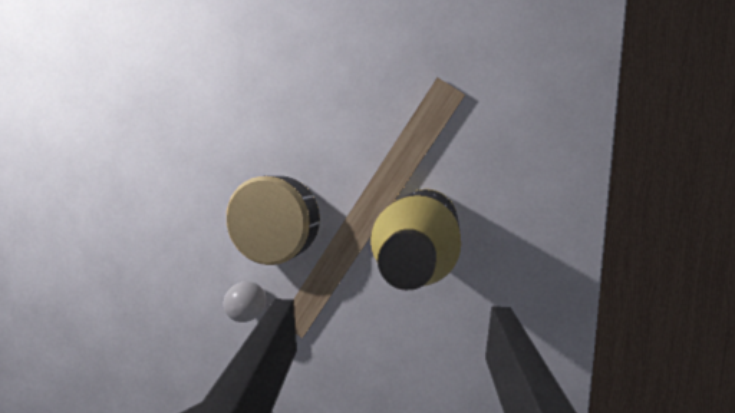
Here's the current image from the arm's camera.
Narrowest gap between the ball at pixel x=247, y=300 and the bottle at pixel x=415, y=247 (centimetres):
15.1 cm
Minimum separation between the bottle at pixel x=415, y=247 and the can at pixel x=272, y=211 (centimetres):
7.6 cm
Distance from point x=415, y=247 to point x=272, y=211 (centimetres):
18.7 cm
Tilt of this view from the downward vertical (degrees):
15°
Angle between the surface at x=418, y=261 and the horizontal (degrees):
0°
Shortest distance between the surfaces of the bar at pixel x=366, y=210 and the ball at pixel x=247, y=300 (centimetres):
2.0 cm
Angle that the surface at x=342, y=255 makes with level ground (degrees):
0°
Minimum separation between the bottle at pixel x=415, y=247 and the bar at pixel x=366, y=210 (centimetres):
0.6 cm
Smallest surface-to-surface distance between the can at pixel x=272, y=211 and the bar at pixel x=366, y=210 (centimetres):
1.5 cm
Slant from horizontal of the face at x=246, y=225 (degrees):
0°
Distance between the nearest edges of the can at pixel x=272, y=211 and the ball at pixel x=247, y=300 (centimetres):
2.8 cm
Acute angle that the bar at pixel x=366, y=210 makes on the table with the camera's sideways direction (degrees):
57°
